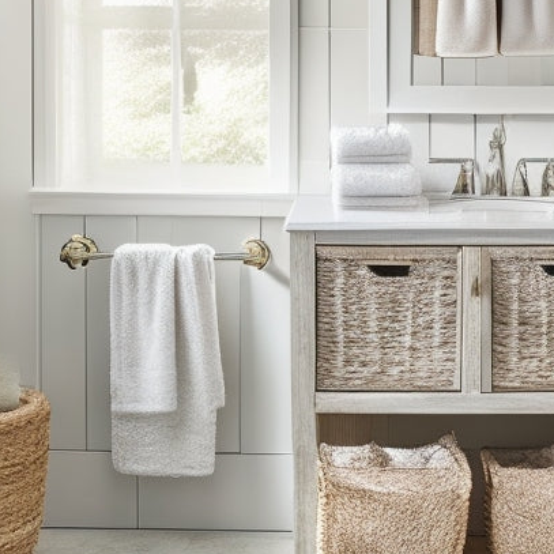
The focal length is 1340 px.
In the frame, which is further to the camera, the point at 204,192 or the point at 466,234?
the point at 204,192

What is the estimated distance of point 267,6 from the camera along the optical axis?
3.05 meters

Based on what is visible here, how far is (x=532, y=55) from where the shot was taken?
9.31 ft

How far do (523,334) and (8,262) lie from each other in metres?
1.23

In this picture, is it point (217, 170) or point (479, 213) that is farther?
point (217, 170)

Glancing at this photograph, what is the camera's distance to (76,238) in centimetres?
304

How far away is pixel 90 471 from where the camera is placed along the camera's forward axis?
3.13m

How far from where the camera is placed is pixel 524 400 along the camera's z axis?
252 cm

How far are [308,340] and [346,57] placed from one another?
0.75 m

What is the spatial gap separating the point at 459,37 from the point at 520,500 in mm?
971

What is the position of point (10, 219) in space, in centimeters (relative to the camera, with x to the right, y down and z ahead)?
(-61, -13, 308)

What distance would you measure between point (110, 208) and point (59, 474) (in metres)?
0.63

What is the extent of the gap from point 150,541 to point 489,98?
125 cm

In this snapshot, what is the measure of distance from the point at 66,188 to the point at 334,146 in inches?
29.3

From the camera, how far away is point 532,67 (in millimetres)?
2881

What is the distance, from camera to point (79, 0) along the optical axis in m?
3.09

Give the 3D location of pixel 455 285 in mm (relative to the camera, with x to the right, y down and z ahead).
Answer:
(335, 15, 2515)

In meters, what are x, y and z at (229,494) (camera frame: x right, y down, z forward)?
(-0.11, 0.50, 3.11)

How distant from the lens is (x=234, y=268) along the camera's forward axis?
3061mm

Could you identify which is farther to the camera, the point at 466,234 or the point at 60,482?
the point at 60,482

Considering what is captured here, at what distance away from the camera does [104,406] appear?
10.2ft
